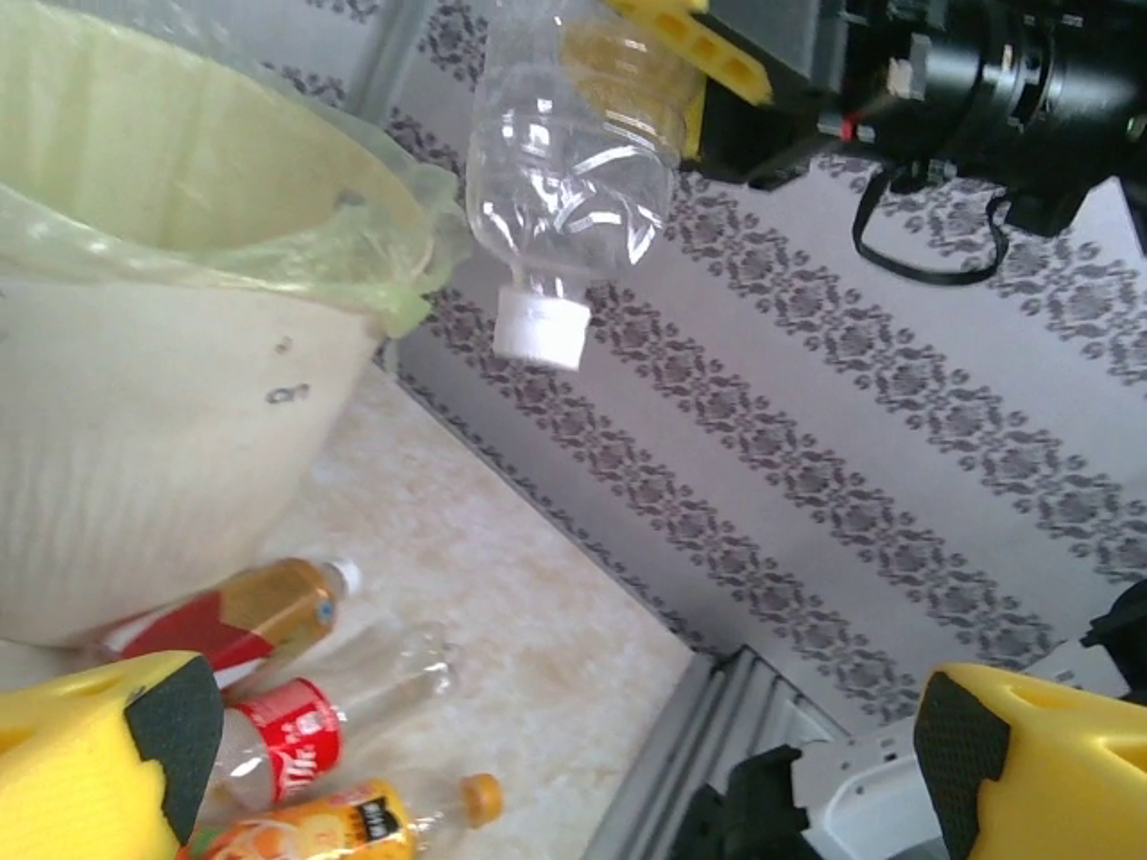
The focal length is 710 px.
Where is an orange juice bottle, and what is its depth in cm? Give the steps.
Pixel: (253, 622)
Edge pixels: (216, 587), (255, 679)
Apparent span = √((255 − 216)² + (679 − 587)²) = 100 px
Physical span ≈ 6.3 cm
Depth = focal length × physical span ÷ apparent span = 710 × 6.3 ÷ 100 = 44.7 cm
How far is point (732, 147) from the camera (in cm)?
26.4
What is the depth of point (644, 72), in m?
0.219
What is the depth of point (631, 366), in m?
0.773
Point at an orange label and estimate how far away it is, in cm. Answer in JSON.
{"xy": [361, 823], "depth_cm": 38.4}
